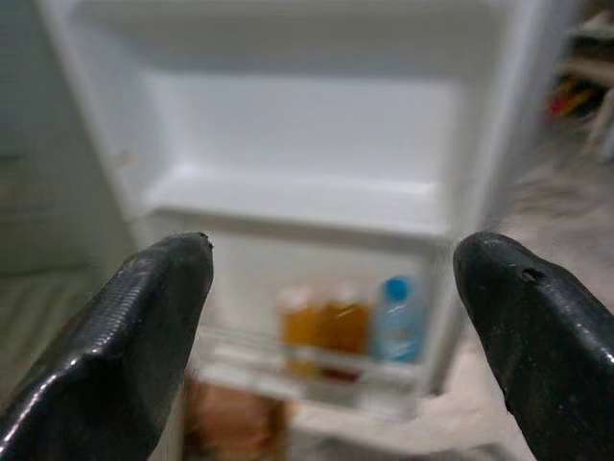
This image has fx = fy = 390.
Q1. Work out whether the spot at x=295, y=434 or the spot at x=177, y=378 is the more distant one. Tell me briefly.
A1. I think the spot at x=295, y=434.

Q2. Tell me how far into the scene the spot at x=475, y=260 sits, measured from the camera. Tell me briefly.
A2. I'd say 9.0 cm.

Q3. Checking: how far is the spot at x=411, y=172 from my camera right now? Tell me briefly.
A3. The camera is 40.3 cm from the spot at x=411, y=172.

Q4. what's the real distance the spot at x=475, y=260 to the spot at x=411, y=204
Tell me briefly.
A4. ~32.3 cm

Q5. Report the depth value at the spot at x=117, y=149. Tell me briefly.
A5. It's 39.4 cm away.

